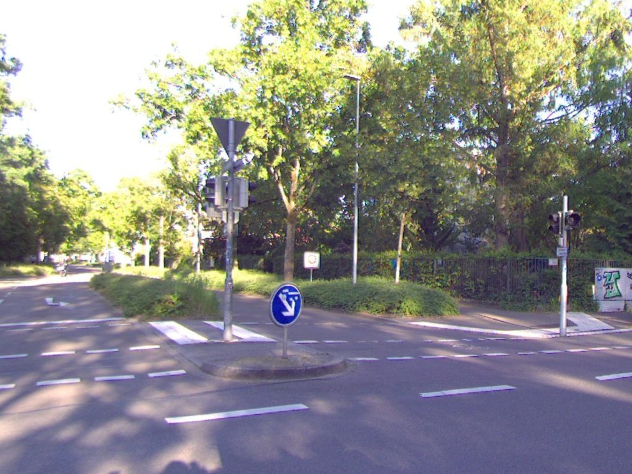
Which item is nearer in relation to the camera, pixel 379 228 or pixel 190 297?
pixel 190 297

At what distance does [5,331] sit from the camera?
14.0 metres

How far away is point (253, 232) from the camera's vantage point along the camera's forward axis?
51594 millimetres

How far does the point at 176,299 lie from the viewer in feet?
54.4

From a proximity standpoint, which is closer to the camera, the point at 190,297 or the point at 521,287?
the point at 190,297

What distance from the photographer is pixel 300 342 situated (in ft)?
38.9

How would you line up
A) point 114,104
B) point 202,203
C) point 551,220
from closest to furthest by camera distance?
point 202,203
point 551,220
point 114,104

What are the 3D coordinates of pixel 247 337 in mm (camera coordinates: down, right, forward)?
(1877, -1294, 12203)

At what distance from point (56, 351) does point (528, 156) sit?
19.7 metres

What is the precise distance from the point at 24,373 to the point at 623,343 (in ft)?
36.3

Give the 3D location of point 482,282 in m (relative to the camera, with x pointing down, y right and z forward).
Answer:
(1.70, 6.49, 23.24)

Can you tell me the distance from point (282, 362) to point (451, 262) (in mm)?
17134

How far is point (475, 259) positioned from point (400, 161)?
7.11 m

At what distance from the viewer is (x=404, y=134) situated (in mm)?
21134

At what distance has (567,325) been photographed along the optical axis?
15927 millimetres

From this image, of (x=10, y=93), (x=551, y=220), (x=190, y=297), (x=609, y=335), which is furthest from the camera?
(x=10, y=93)

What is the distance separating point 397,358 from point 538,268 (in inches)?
496

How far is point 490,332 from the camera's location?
1479 centimetres

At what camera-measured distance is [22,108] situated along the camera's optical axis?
161 feet

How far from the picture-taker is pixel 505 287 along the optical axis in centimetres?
2156

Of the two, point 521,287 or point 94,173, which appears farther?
point 94,173

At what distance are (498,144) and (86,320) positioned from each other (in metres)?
17.2

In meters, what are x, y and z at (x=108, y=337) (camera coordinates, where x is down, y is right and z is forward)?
(1.93, -4.01, 12.75)
